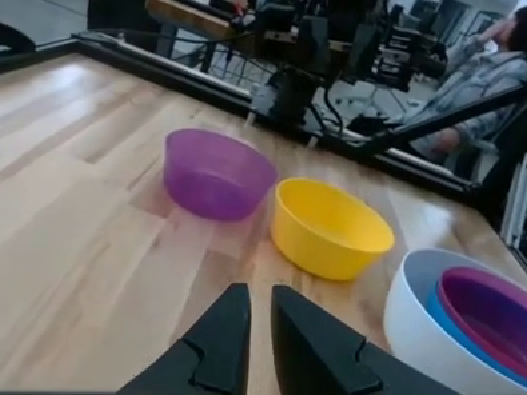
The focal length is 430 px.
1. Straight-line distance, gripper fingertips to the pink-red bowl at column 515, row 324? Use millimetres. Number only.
367
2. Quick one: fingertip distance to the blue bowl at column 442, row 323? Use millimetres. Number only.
258
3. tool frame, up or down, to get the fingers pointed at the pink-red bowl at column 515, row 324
down
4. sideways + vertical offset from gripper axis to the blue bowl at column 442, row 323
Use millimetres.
right 149; down 112
